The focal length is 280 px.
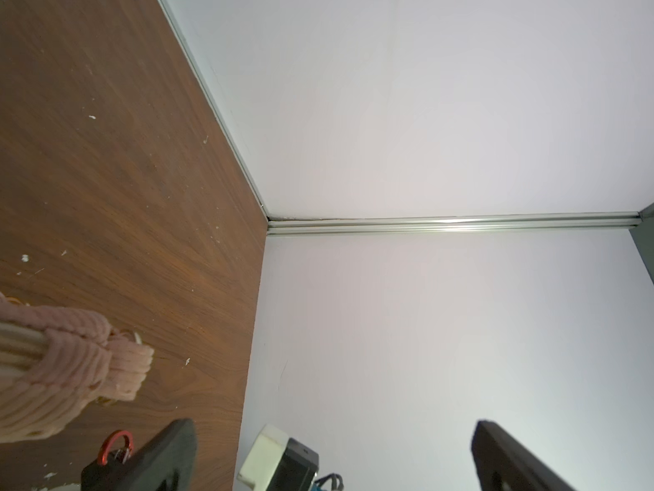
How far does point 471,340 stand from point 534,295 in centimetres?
18.3

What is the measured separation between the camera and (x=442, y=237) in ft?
2.35

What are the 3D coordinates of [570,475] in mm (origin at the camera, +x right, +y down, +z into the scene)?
(449, 394, 477)

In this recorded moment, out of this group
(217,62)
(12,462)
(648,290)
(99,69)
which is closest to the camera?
(12,462)

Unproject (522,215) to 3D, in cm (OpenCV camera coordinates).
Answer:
(49.2, -6.8, 69.8)

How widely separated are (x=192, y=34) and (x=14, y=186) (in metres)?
0.32

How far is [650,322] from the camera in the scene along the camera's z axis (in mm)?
573

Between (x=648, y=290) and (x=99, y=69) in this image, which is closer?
(x=99, y=69)

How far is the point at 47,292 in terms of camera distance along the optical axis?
0.22 meters

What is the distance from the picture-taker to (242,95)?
1.579ft

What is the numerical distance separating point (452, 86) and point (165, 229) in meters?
0.46

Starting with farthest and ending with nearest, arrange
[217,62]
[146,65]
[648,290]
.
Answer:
[648,290], [217,62], [146,65]

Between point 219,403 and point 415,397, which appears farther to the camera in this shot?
point 415,397

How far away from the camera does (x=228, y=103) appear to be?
49.7cm

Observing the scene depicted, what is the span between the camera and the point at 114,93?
0.29 metres

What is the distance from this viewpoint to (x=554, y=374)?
552 millimetres

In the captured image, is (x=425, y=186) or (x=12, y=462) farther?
(x=425, y=186)

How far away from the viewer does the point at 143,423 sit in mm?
300

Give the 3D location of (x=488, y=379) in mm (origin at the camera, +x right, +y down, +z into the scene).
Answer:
(337, 262, 562)

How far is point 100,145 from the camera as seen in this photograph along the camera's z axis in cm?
27.1

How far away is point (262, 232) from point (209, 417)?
399 millimetres

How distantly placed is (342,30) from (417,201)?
39.1 cm

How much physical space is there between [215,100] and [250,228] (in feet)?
0.80
